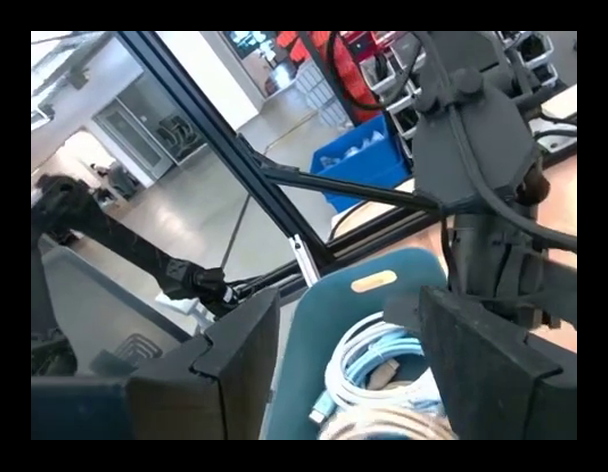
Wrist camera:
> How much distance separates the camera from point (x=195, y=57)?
Judging by eye, point (x=195, y=57) is 4.721m from the camera.
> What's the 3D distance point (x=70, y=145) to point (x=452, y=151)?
The segment joining point (x=70, y=145) and point (x=452, y=151) has a length of 5.672m.
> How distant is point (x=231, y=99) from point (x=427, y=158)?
Point (x=427, y=158) and point (x=231, y=99) are 5.176m apart.
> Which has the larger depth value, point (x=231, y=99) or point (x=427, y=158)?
Of point (x=231, y=99) and point (x=427, y=158), the one farther from the camera is point (x=231, y=99).
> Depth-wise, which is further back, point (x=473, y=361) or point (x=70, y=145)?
Between point (x=70, y=145) and point (x=473, y=361), the one that lies farther from the camera is point (x=70, y=145).
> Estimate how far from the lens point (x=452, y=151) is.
Point (x=452, y=151) lies at roughly 0.203m from the camera.
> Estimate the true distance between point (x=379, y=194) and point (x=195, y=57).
As the crow flies, point (x=379, y=194) to point (x=195, y=57) is 4.917m.
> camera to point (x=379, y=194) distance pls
The camera sees point (x=379, y=194) at a depth of 0.591m.
